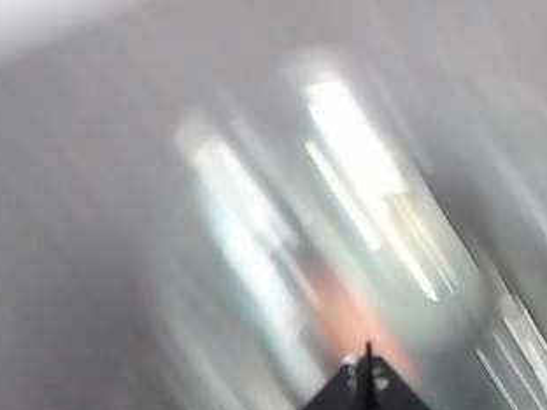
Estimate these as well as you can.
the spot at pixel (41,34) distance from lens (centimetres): 76
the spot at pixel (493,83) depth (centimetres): 69
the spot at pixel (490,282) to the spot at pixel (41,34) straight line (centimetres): 47
